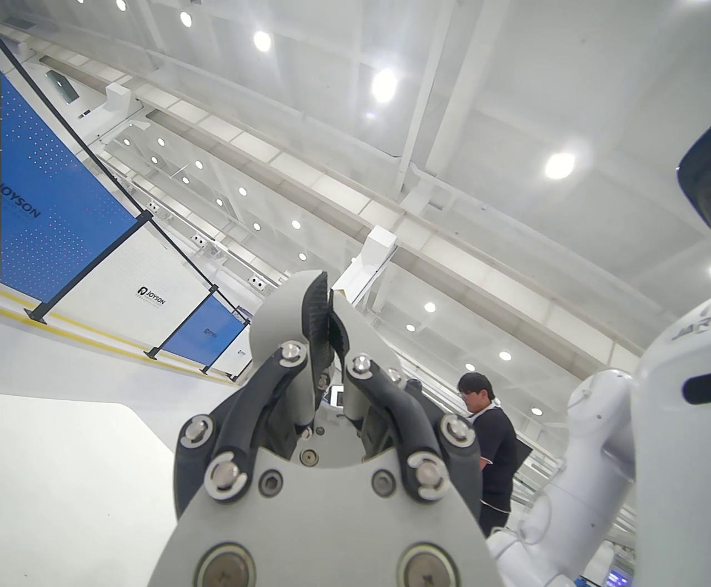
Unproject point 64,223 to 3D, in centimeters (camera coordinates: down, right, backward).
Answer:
(-49.9, -186.4, -169.4)

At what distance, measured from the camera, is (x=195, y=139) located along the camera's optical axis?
6016 millimetres

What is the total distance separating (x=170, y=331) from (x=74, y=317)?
104.1 cm

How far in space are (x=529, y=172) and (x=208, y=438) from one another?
450.0 cm

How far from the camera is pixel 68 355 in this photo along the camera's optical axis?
1666 millimetres

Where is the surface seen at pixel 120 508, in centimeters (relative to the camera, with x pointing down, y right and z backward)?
(29.9, -30.3, -34.2)

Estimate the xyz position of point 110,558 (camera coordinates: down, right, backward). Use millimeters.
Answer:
(309, -266, -271)

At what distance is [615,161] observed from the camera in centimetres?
270.4

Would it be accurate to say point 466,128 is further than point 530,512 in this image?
Yes

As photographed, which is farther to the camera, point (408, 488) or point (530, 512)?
point (530, 512)

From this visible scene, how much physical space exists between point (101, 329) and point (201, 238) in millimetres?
5120

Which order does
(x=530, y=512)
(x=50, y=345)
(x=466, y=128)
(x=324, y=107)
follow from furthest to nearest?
(x=324, y=107) → (x=466, y=128) → (x=50, y=345) → (x=530, y=512)

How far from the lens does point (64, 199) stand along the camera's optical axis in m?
1.639

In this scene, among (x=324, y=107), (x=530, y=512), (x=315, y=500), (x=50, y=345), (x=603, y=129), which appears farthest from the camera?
(x=324, y=107)

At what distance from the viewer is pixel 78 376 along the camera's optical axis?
1.593 metres

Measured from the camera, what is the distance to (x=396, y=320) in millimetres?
6784

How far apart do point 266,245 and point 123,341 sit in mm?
5285

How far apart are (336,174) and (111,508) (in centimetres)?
584.6

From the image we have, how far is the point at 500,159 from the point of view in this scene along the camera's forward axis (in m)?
3.462

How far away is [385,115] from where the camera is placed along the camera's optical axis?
402.0 cm

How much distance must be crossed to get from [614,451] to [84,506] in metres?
0.761

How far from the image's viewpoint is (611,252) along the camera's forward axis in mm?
3464
